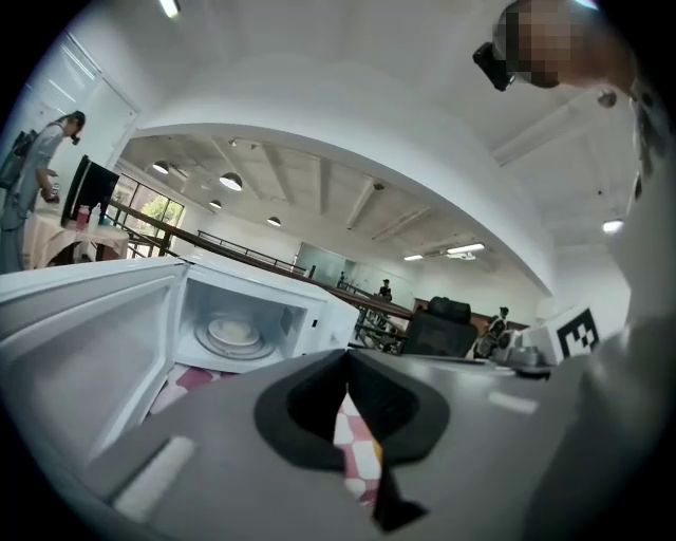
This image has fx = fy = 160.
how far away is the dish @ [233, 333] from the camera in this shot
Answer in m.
That's 0.40 m.
